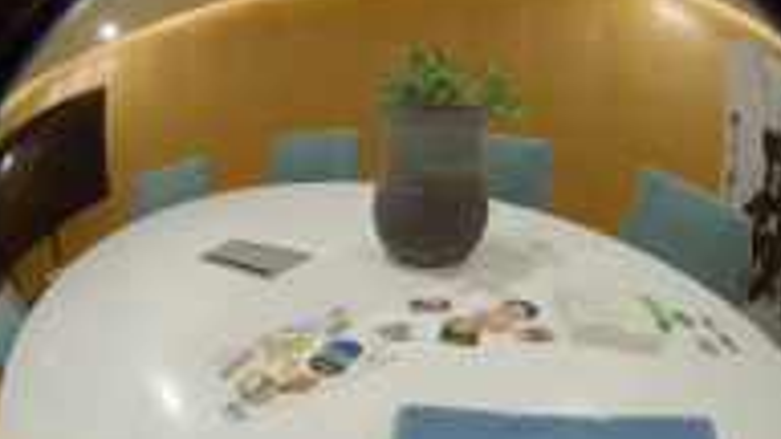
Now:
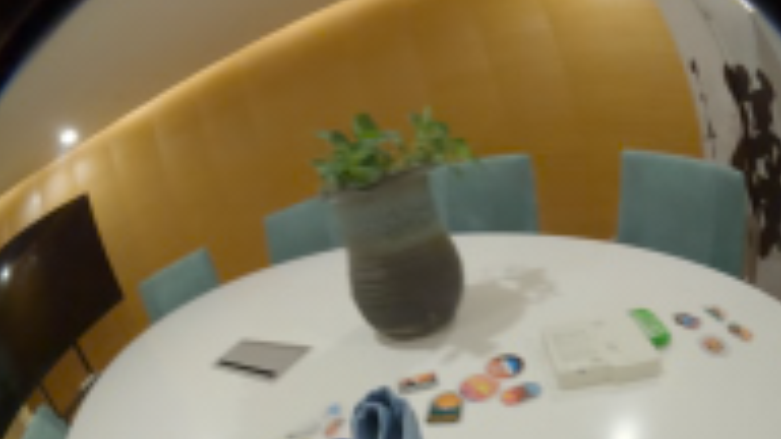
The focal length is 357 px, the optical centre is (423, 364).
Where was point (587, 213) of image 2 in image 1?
[585, 216]
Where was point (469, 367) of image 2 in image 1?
[483, 302]
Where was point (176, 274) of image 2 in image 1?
[172, 175]
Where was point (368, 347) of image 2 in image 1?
[375, 265]
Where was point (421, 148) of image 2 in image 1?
[480, 95]
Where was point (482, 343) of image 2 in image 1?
[496, 285]
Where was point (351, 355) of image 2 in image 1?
[358, 269]
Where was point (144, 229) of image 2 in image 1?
[148, 132]
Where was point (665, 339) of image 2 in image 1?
[667, 325]
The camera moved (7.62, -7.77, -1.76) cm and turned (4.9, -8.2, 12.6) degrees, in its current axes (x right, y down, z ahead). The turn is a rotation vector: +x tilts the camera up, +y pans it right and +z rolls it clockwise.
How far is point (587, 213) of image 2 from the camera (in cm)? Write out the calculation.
In image 1: (585, 216)
Lens distortion: too large to triangulate
Depth by eye ≈ 215.3 cm
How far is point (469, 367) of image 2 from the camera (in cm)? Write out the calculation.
In image 1: (483, 302)
Lens distortion: small
Corrected for the turn = (483, 302) rotated by (-4.9, 8.2, -12.6) degrees = (524, 314)
Shift in x = 524 − 469 = 55 px
Pixels from centre = 524 − 423 = 101 px
Depth = (focal length × move right − pixels from centre × move ahead) ÷ shift = (357 × 7.62 − 101 × (-1.76)) ÷ 55 = (2720.34 − (-177.76)) ÷ 55 = 2898.1 ÷ 55 = 52.7 cm
